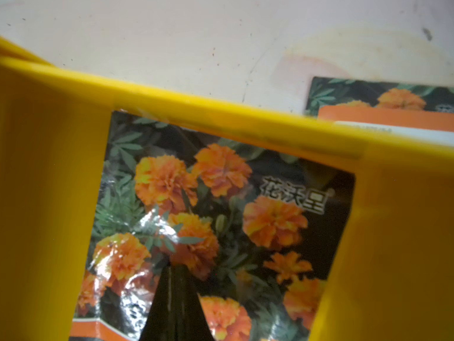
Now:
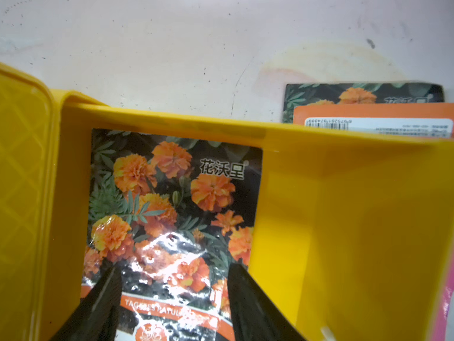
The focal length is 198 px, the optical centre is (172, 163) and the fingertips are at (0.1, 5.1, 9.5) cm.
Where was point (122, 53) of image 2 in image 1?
[115, 20]
